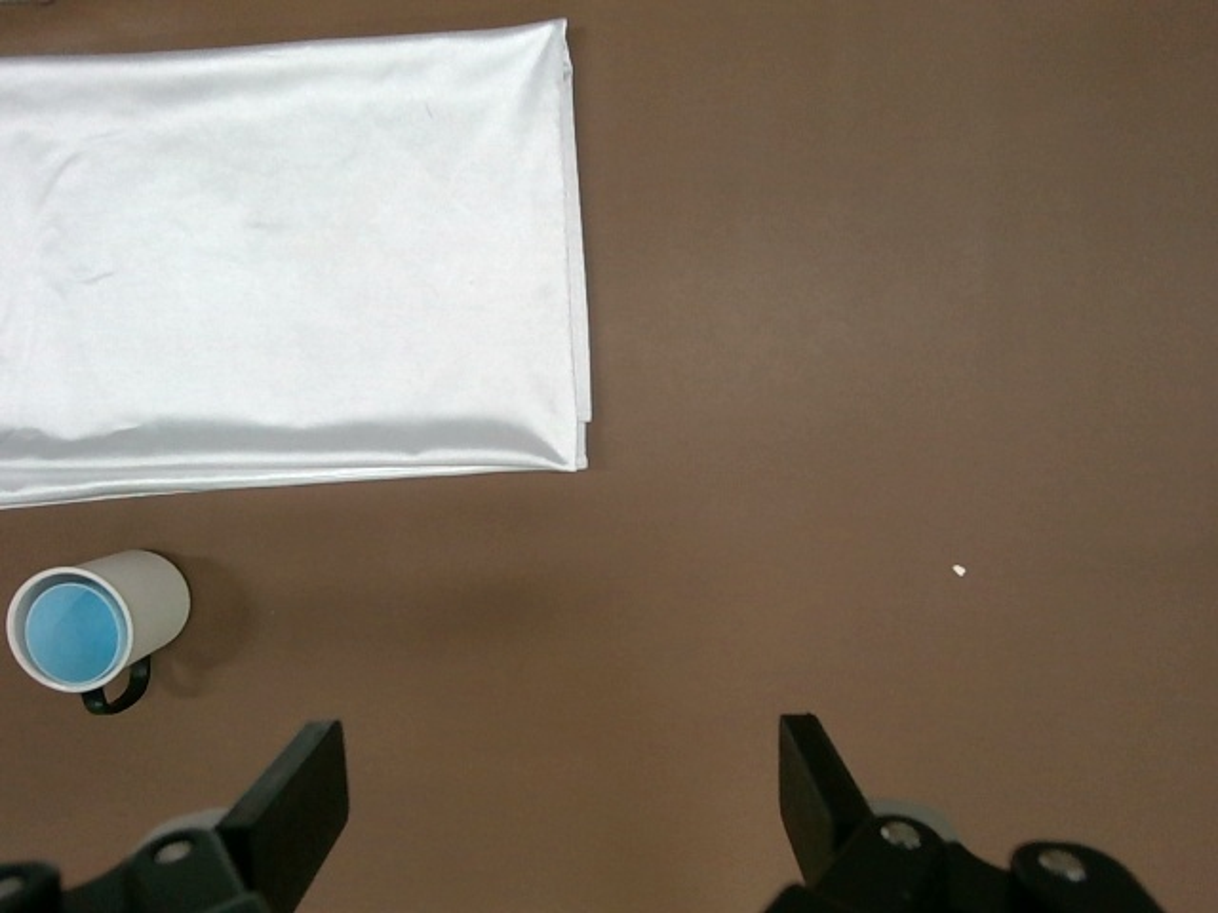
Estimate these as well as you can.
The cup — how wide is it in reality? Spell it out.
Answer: Ten centimetres.
